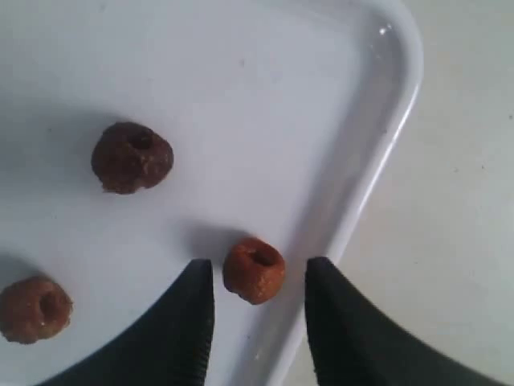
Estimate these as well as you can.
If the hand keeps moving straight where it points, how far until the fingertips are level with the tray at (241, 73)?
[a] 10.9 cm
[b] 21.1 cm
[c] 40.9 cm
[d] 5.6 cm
[d]
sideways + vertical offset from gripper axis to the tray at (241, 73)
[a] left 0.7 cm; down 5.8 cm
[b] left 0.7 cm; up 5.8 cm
[b]
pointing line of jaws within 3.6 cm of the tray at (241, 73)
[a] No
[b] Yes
[a]
